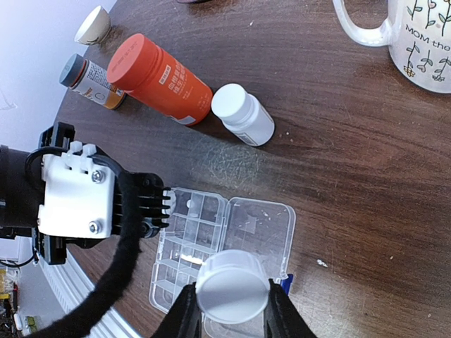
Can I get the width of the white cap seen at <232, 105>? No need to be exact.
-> 3 cm.
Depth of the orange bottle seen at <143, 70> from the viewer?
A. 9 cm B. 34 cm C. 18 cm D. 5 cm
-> C
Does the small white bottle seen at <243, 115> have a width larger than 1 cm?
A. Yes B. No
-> A
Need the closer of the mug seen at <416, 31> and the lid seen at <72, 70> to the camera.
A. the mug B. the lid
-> A
